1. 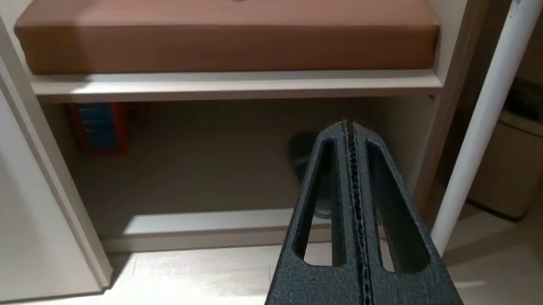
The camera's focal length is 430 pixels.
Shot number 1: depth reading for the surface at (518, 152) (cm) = 91.9
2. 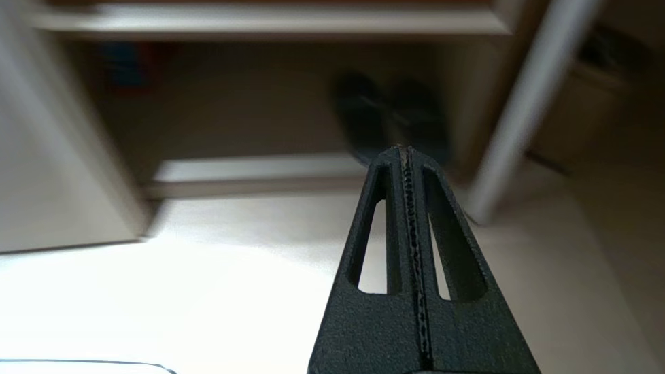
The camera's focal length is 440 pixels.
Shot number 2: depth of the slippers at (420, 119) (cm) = 97.4
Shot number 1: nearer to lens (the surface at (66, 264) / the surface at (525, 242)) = surface at (66, 264)
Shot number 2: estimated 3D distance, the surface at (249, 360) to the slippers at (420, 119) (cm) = 60.1
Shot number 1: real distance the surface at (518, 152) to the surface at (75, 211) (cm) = 90.4
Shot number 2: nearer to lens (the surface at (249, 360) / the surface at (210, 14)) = surface at (210, 14)
